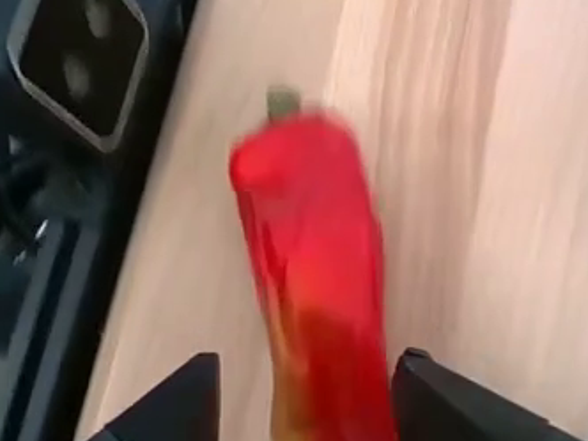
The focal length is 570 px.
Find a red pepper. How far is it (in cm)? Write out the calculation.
Location: (323, 319)
Opposite edges: (273, 370), (385, 352)
Apparent size = √((385 − 273)² + (370 − 352)²) = 113 px
True size ≈ 2.4 cm
Distance from the camera = focal length × true size ÷ apparent size = 570 × 2.4 ÷ 113 = 12.1 cm
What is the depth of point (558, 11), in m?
0.154
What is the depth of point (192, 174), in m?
0.175
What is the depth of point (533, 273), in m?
0.140
